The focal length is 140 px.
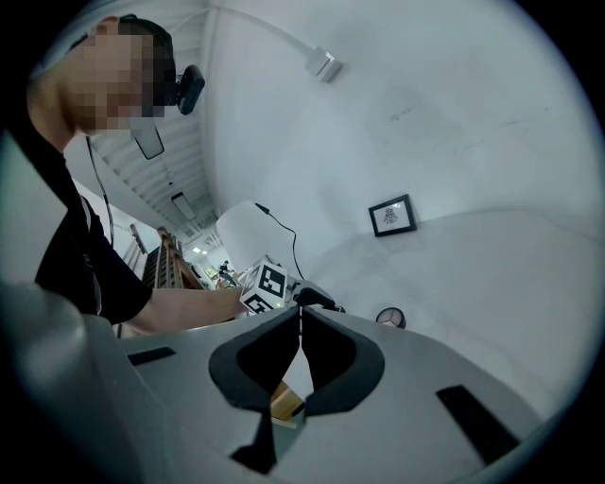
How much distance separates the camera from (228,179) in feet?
4.726

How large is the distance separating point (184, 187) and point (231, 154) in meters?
1.861

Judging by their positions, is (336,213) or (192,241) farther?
(192,241)

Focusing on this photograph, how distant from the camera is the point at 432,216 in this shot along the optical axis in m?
0.345

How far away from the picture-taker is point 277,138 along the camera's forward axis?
616 mm

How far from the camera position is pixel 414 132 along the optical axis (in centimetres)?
26.2

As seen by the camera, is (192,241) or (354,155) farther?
(192,241)

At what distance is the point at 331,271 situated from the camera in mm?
507

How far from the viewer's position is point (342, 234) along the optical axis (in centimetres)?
69.8

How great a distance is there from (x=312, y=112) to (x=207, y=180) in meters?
2.752

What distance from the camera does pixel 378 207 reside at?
1.527 feet

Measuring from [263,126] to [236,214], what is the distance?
22.42 inches

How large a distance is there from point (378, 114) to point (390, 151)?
0.113 meters

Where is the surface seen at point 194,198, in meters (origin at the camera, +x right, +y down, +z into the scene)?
(-2.354, -0.866, 2.610)

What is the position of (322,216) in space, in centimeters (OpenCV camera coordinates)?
(10.7, -11.3, 72.8)

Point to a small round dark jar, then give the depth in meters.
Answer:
(389,317), 0.199 meters

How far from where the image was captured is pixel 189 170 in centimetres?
181.8

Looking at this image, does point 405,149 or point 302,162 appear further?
point 302,162
